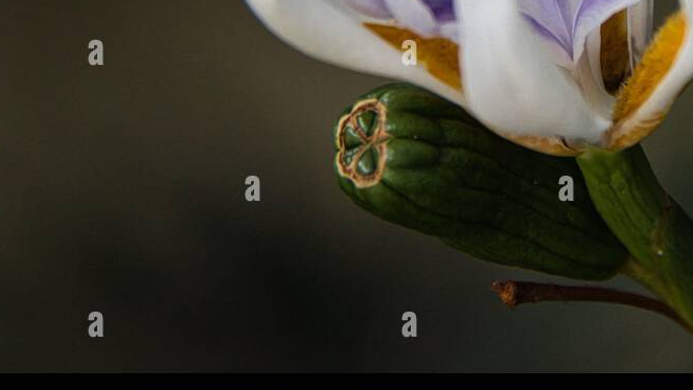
> Does the green bud at (470, 185) measure less than 2.5 centimetres from side to side? Return a boolean.
true
> Along whichever side is longest, how long is the brown stem fragment in centimetres?
around 1.8 centimetres
> From end to end, how long is the green bud at (470, 185) in centimetres?
around 2.8 centimetres
